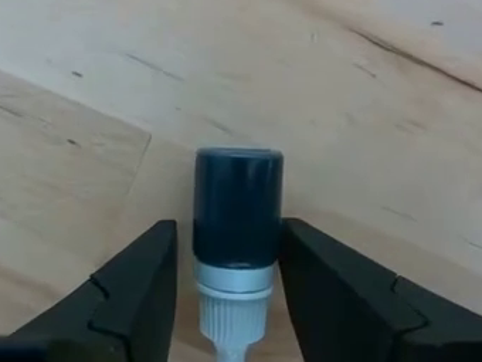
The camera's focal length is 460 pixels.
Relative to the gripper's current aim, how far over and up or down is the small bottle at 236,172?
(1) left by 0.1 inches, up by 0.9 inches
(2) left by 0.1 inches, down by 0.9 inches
1

